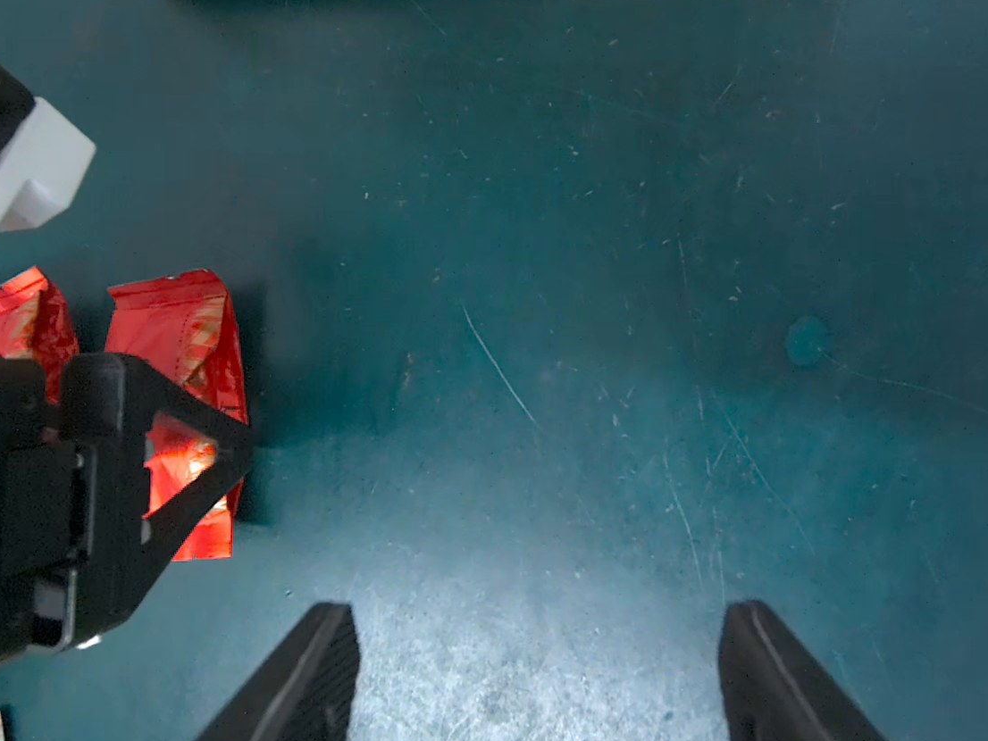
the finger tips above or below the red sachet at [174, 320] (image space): below
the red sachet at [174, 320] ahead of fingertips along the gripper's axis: 5.6 in
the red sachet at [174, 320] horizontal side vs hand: left
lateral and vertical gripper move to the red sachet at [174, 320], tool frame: 5.4 in left, 0.9 in down
